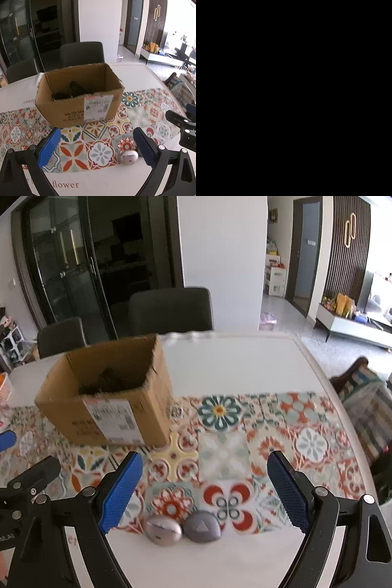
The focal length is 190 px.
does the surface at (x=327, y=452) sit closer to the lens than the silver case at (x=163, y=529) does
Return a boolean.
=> False
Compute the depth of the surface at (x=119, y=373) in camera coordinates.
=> The depth of the surface at (x=119, y=373) is 388 millimeters.
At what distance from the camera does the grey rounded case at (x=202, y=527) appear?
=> Along the camera's viewing axis, the grey rounded case at (x=202, y=527) is 214 millimeters out.
